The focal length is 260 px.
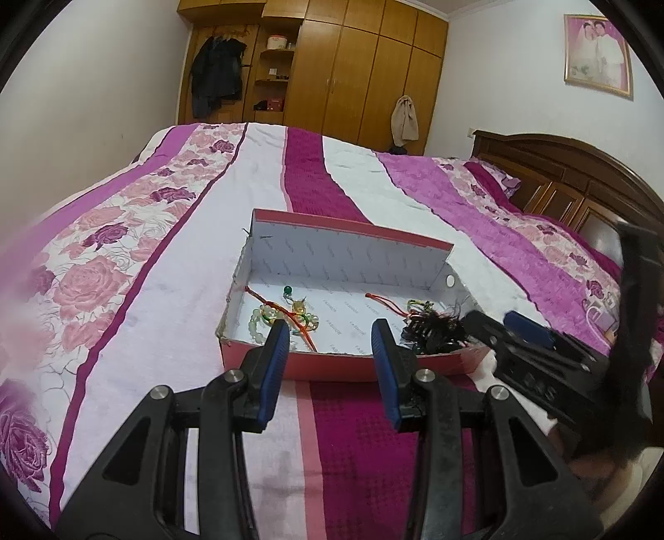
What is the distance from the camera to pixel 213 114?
2.38 metres

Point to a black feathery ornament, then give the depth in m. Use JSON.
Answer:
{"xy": [435, 330], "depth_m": 0.238}

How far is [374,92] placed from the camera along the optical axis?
83.83 inches

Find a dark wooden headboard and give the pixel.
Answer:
[559, 177]

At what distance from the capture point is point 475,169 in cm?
135.9

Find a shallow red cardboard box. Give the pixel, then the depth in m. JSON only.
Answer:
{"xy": [332, 366], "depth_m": 0.185}

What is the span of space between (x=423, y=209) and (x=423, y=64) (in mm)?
2447

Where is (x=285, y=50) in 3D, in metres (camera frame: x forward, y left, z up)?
(1.928, 0.430, 2.218)

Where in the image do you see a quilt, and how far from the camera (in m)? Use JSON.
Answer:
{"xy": [174, 270], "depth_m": 0.280}

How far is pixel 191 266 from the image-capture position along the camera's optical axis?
11.65 inches

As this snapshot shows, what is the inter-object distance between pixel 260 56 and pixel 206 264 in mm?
3024

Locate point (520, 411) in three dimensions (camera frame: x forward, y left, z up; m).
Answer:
(0.052, -0.060, -0.045)

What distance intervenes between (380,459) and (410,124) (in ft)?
9.24

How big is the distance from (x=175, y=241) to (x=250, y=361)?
0.32 m

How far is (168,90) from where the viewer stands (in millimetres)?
1881

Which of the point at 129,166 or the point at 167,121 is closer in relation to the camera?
the point at 129,166

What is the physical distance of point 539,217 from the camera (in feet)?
2.78

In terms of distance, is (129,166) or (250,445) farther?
(129,166)

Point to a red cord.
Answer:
(299, 326)

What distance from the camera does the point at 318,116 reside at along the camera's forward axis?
2213mm

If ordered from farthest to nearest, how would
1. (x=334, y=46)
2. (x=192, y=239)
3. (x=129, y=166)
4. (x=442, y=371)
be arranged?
(x=334, y=46)
(x=129, y=166)
(x=192, y=239)
(x=442, y=371)

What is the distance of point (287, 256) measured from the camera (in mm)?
315
